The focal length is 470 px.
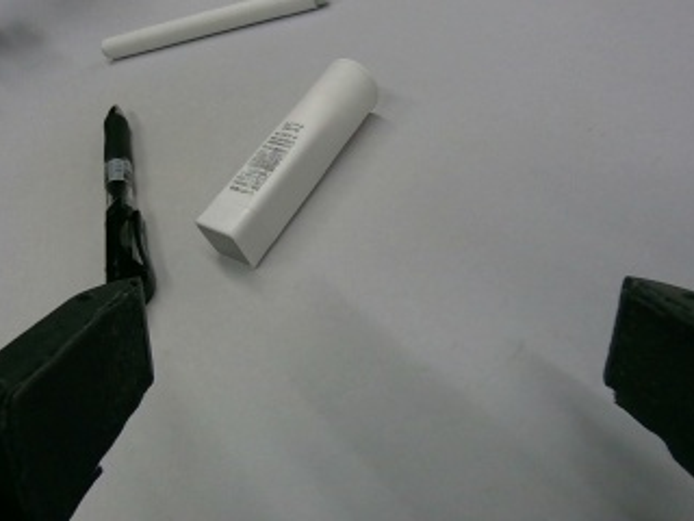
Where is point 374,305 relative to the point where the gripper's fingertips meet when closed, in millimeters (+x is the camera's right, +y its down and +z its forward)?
(3, 7, 31)

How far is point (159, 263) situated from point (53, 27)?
0.314 metres

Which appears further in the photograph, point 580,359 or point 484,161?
point 484,161

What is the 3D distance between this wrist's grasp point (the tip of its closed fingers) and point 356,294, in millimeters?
35

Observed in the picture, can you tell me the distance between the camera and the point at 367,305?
0.144 m

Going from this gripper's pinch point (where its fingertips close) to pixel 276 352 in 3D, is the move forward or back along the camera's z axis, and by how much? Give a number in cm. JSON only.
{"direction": "forward", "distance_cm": 2.8}

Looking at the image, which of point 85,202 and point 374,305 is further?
point 85,202

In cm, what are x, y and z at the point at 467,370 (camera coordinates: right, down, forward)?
(3.2, 2.9, 12.5)

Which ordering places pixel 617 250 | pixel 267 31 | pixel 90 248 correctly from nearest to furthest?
pixel 617 250
pixel 90 248
pixel 267 31

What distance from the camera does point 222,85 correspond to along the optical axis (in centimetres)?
24.3

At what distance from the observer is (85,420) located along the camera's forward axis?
0.069 m

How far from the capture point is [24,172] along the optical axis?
0.787 ft

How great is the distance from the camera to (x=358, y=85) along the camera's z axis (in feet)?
0.593

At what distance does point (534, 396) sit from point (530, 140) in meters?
0.094

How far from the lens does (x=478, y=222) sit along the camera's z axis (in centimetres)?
15.3

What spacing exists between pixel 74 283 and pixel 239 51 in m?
0.157

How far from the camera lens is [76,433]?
0.218 ft

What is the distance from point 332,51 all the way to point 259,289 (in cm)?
14.3

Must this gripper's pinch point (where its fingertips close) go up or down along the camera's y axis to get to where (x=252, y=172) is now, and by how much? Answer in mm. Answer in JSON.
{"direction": "up", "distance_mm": 37}

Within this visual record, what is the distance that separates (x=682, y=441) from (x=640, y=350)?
0.048 feet

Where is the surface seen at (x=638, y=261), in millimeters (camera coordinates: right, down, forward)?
(80, 0, 132)

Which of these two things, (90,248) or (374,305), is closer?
(374,305)

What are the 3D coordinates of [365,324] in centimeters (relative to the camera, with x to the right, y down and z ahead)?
(0.5, 1.9, 14.0)

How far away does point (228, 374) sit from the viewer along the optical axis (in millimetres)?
140

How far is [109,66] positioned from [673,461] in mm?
337

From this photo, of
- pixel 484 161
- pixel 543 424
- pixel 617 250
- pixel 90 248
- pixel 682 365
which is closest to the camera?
pixel 682 365

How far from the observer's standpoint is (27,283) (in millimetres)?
186
